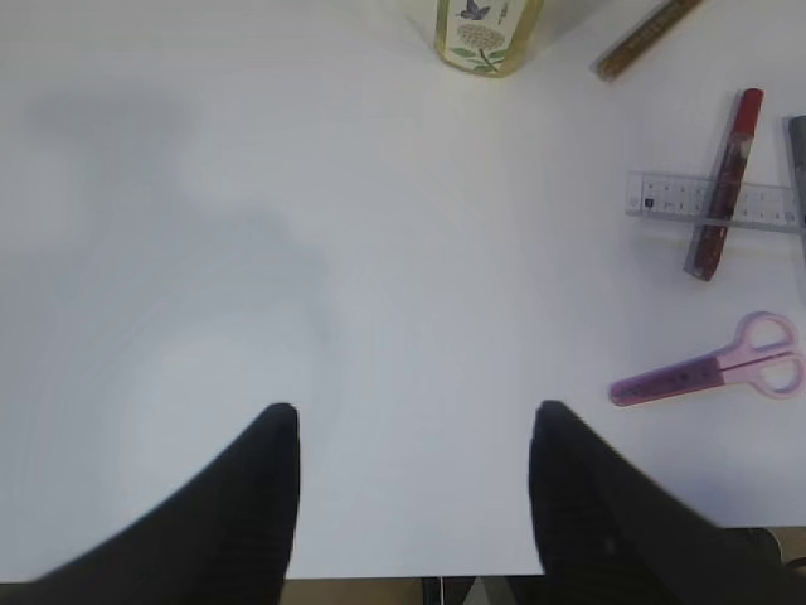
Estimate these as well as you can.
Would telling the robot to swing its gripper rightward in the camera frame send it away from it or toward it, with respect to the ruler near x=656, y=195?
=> Toward it.
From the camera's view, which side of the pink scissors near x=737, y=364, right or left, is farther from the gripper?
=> Right.
